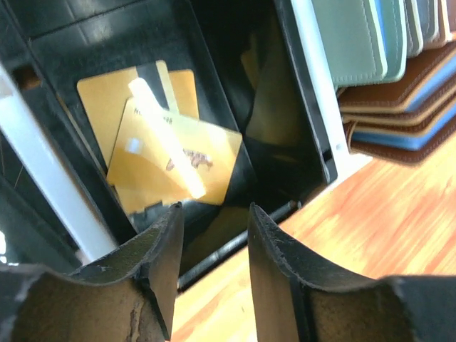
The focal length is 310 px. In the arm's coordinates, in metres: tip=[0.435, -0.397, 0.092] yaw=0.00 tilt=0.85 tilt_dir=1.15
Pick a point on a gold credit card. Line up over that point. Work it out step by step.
Gold credit card: at (102, 89)
Spot straight below the gripper: (175, 187)
Error right in the image ≈ -0.044 m
Error up in the image ≈ 0.061 m
Image right, in the arm's axes = (cos(yaw), sin(yaw)) = (cos(0.00), sin(0.00)) = (1.000, 0.000)
Image up, in the arm's axes = (-sin(yaw), cos(yaw)) = (0.000, 1.000)
Move = error right · image right + error up · image up = -0.044 · (1.000, 0.000) + 0.061 · (0.000, 1.000) = (-0.044, 0.061) m
New position = tip + move = (0.435, -0.397) + (-0.044, 0.061) = (0.391, -0.336) m
Distance to move = √((-0.044)² + 0.061²) = 0.075 m
Already lined up (within 0.02 m)? 0.075 ≥ 0.02, so no
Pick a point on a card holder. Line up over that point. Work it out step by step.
Card holder: at (407, 144)
Spot straight below the gripper: (175, 187)
Error right in the image ≈ 0.105 m
Error up in the image ≈ 0.032 m
Image right, in the arm's axes = (cos(yaw), sin(yaw)) = (cos(0.00), sin(0.00)) = (1.000, 0.000)
Image up, in the arm's axes = (-sin(yaw), cos(yaw)) = (0.000, 1.000)
Move = error right · image right + error up · image up = 0.105 · (1.000, 0.000) + 0.032 · (0.000, 1.000) = (0.105, 0.032) m
New position = tip + move = (0.435, -0.397) + (0.105, 0.032) = (0.540, -0.365) m
Distance to move = √(0.105² + 0.032²) = 0.110 m
Already lined up (within 0.02 m)? 0.110 ≥ 0.02, so no
